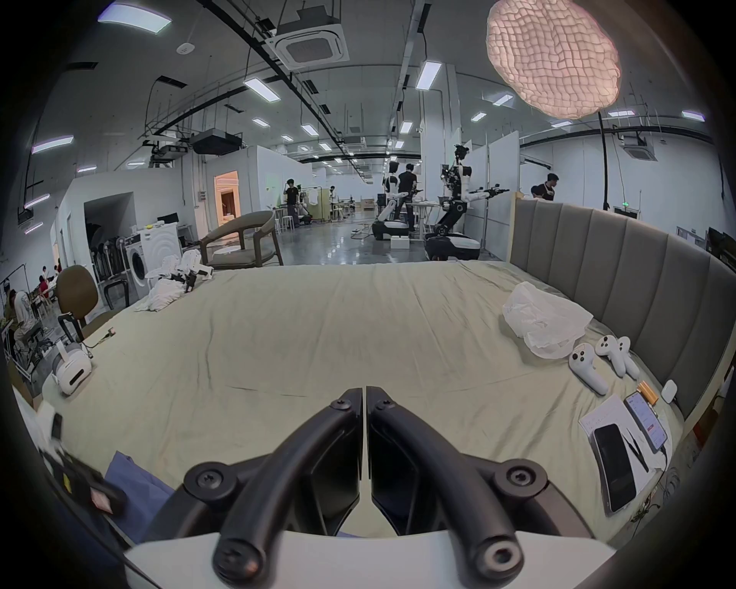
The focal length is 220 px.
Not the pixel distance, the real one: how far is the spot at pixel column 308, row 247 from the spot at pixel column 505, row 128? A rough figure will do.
802 centimetres
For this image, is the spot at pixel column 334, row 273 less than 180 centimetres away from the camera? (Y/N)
Y
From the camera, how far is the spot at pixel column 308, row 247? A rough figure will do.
403 centimetres
